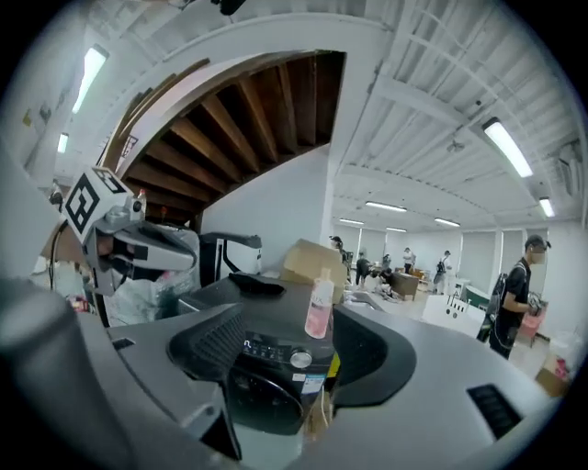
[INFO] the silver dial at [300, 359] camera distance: 0.3 m
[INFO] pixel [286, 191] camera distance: 1.8 m
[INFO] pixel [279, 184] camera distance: 1.8 m
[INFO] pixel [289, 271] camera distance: 1.1 m
